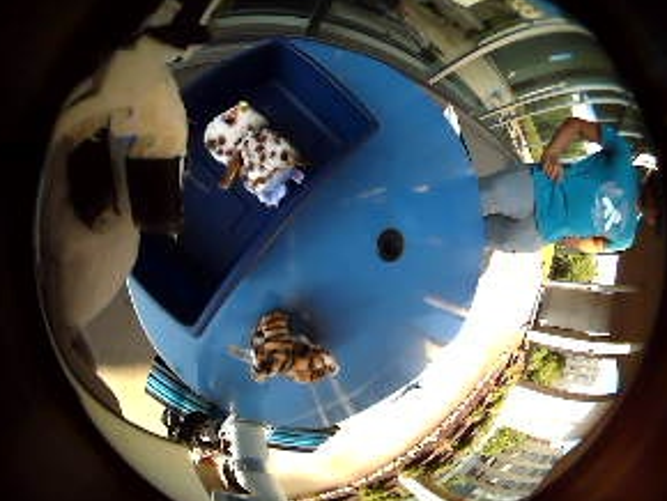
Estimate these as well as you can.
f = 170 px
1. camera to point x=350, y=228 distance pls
roughly 33.1 cm
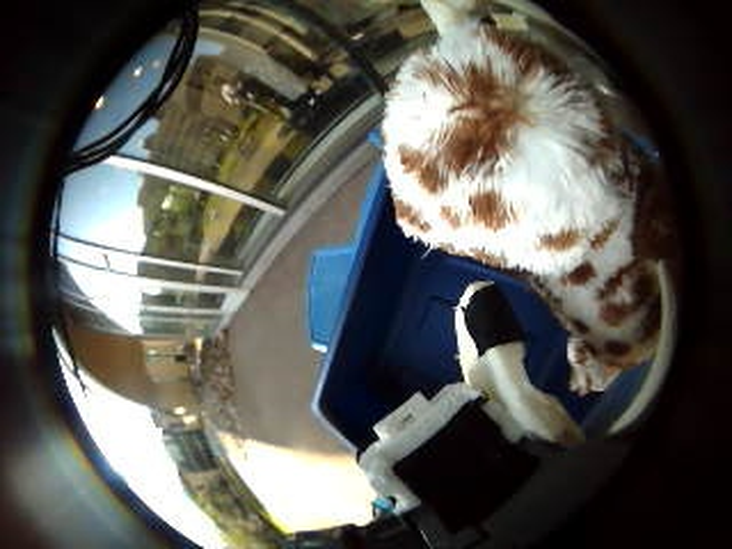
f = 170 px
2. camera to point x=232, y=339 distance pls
roughly 269.6 cm
